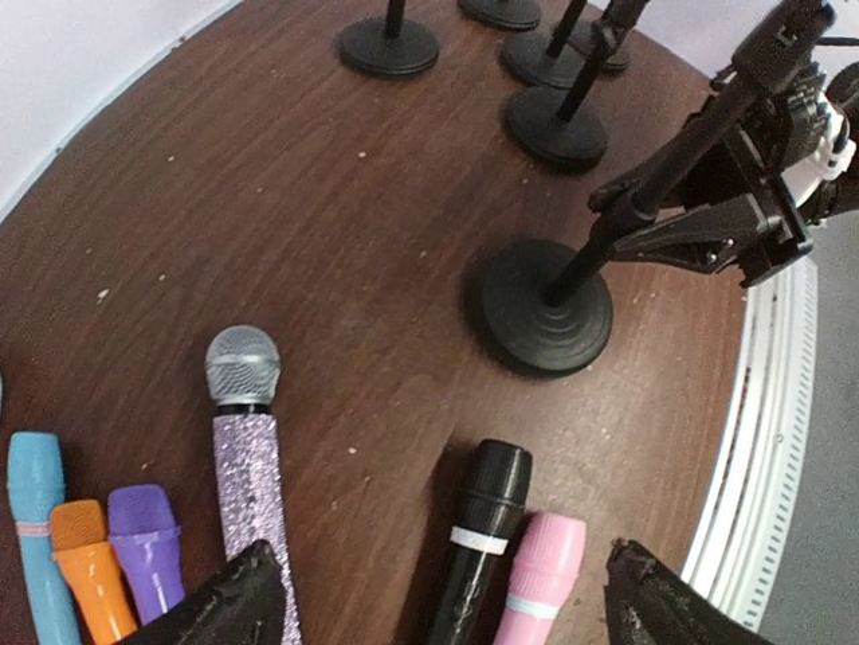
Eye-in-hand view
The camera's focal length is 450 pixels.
- If the smooth pink mic and the microphone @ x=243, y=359 were packed into a tray keeping their left-to-right order from the photo, which end would the smooth pink mic go in, left or right?
= right
- Sweeping the microphone closer to the smooth pink mic: fingers go on which side of the microphone, right or left, in the camera view?
= left
- Viewing this photo on a small screen that starts at the top and scrolls down, which of the smooth pink mic or the microphone comes into view last?
= the smooth pink mic
- With scissors working down from the picture's top, which of the microphone or the smooth pink mic do they reach first?
= the microphone
